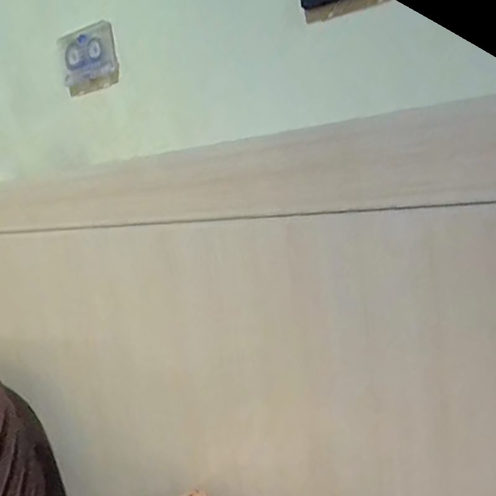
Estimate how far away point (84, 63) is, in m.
0.651
